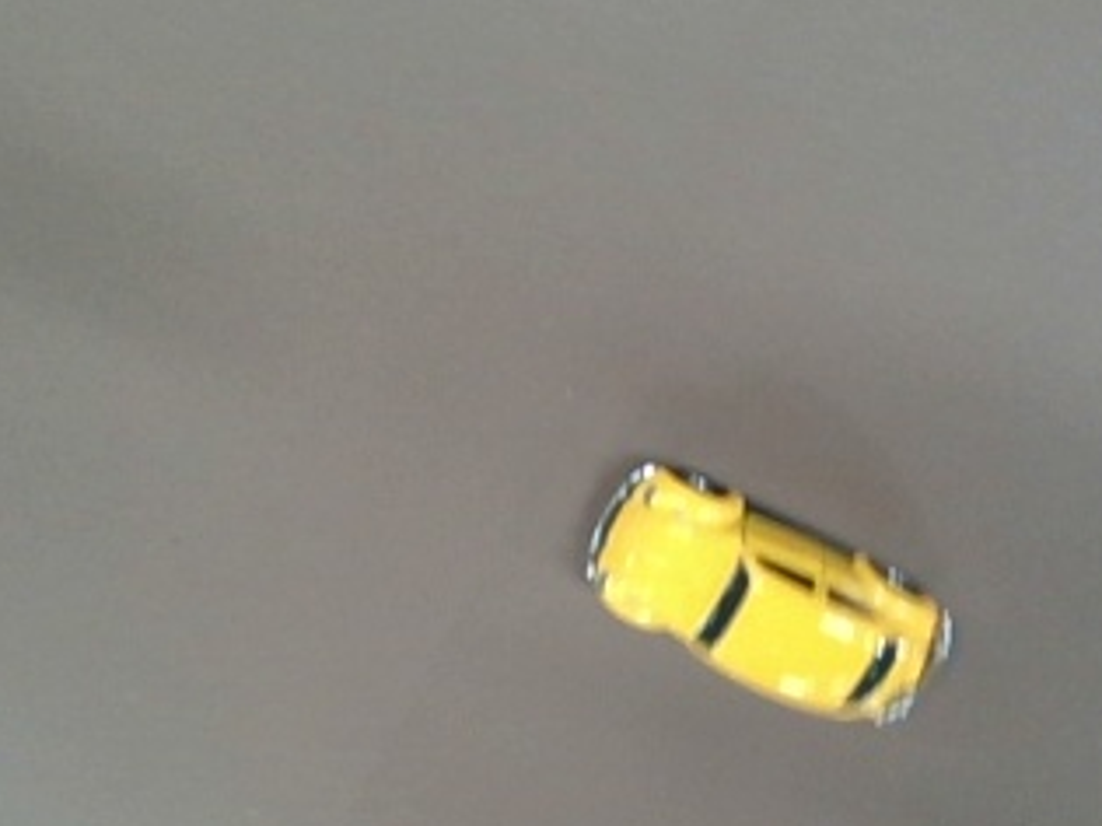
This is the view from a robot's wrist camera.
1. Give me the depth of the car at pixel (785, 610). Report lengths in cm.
38.8 cm.
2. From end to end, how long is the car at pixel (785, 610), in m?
0.111 m.
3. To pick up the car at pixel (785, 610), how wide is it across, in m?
0.050 m.
